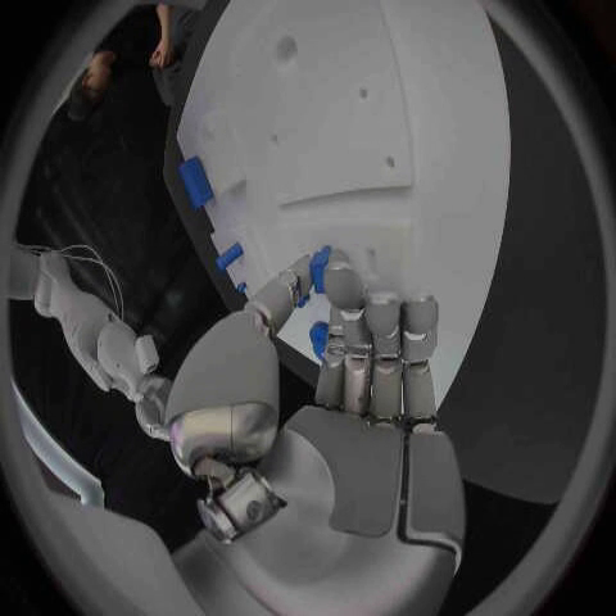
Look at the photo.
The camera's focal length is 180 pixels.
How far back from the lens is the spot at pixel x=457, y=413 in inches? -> 5.7
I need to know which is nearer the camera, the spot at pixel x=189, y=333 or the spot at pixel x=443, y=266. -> spot at pixel x=443, y=266
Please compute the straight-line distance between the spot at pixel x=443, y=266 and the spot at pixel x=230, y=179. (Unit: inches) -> 7.6
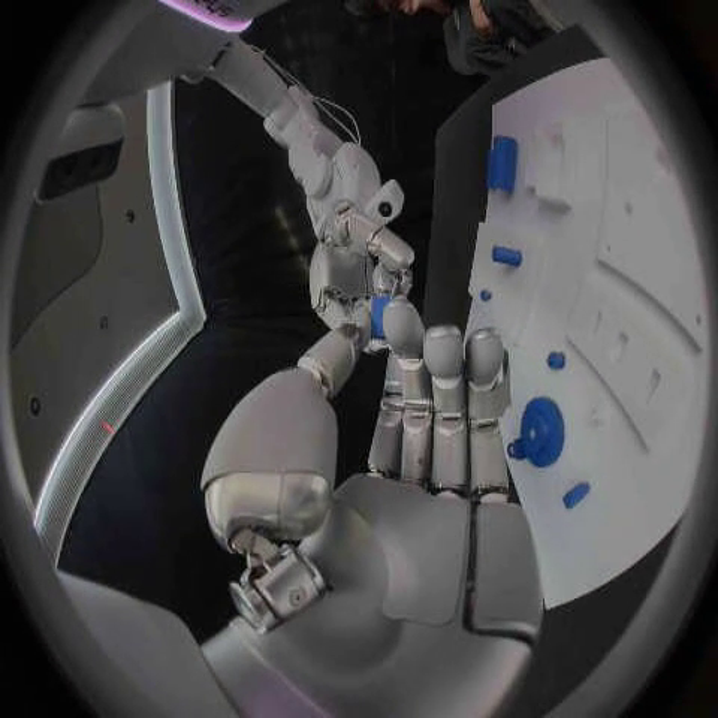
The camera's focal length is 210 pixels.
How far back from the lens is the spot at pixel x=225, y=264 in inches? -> 50.9
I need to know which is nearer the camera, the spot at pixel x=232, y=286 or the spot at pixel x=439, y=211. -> spot at pixel x=439, y=211
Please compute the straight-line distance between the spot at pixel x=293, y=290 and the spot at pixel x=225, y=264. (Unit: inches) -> 25.3
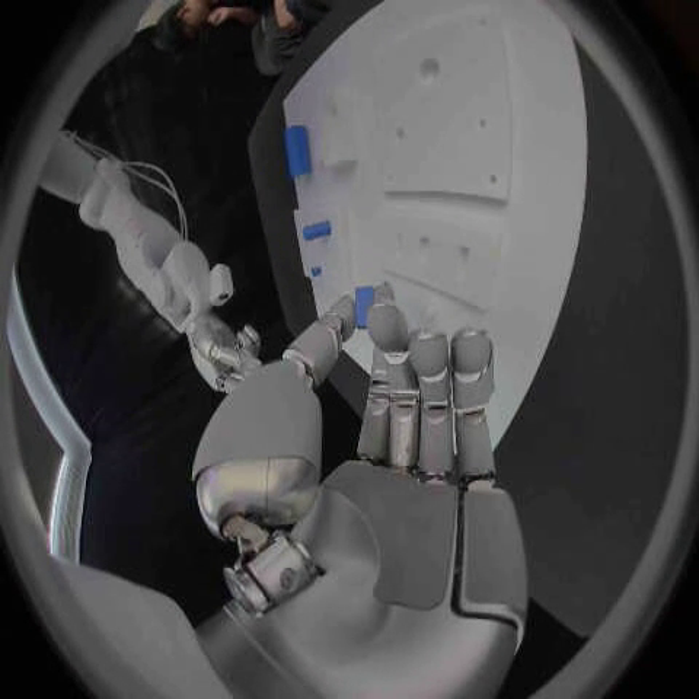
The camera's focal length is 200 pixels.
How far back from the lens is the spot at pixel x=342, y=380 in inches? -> 19.0
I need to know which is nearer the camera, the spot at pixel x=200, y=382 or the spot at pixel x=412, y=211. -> spot at pixel x=412, y=211
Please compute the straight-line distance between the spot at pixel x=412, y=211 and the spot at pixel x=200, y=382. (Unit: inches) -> 51.0
